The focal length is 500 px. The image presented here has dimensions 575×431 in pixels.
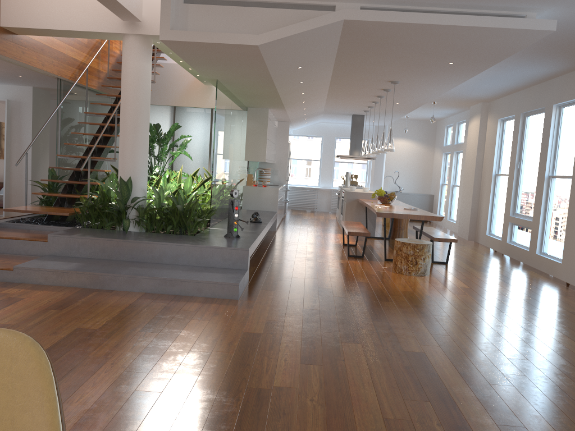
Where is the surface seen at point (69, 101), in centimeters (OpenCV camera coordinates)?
(-328, -172, 751)

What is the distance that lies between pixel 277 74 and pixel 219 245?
2173 mm

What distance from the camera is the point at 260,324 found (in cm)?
384

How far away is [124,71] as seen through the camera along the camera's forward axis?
560 centimetres

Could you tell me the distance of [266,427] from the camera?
7.67 ft

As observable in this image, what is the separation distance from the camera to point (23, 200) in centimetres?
908

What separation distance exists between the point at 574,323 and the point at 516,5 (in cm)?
282

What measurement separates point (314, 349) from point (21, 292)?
2650mm

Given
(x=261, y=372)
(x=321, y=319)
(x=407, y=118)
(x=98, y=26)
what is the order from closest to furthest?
(x=261, y=372) < (x=321, y=319) < (x=98, y=26) < (x=407, y=118)

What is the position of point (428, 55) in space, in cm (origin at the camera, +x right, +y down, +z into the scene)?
(154, -174, 542)

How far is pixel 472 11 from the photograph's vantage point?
438cm

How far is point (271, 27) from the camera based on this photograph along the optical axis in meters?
4.48

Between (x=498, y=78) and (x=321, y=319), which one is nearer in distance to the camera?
(x=321, y=319)

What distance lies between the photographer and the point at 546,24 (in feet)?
13.9

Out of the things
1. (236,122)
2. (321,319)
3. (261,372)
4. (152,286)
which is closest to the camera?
(261,372)

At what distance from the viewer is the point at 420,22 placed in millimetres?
4285

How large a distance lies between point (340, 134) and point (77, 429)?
12648 mm

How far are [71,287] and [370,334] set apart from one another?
274 centimetres

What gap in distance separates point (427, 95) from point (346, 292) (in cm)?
440

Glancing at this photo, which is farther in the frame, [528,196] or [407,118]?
[407,118]

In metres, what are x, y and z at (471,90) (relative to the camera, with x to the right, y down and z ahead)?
(3.12, -2.11, 8.42)

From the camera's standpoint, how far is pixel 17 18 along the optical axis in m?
5.56
